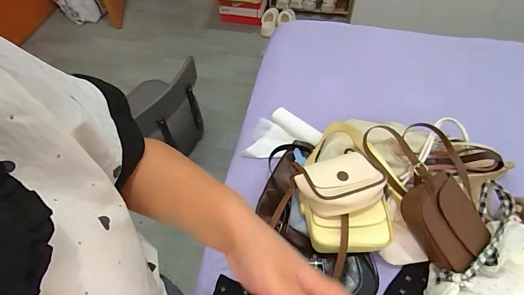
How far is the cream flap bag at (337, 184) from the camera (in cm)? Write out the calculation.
Opposite edges: (304, 197), (381, 173)
Physical span ≈ 20.2 cm
Span in the image = √((381 - 304)² + (197 - 173)²) = 81 px
Focal length ≈ 310 px
Depth = focal length · physical span / span in the image = 310 · 20.2 / 81 = 77.3 cm
